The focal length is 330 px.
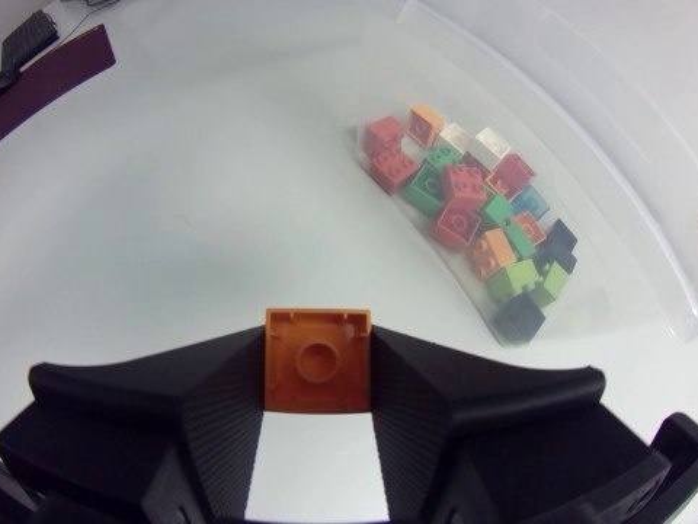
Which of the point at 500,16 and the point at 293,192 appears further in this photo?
the point at 500,16

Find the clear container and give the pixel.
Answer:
[605,165]

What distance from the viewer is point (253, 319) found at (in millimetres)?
230

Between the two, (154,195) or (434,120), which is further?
(154,195)

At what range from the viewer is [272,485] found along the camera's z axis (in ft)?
0.605

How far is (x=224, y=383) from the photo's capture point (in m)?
0.058

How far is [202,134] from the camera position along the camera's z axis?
11.58 inches

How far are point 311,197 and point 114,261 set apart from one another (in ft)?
0.599

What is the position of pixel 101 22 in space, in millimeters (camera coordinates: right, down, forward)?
(-511, -501, 405)

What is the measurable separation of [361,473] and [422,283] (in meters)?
0.153

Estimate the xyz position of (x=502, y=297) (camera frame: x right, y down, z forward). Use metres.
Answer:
(0.110, 0.026, 0.218)

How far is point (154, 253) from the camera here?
0.238 m

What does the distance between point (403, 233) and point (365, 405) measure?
7.97 inches

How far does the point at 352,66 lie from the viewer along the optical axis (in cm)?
37.1

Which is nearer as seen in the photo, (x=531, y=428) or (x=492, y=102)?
(x=531, y=428)

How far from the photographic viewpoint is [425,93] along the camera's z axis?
173 millimetres

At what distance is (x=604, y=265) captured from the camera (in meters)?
0.124

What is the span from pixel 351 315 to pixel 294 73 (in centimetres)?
35.8

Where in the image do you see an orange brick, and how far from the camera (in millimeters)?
(317,354), 93 millimeters
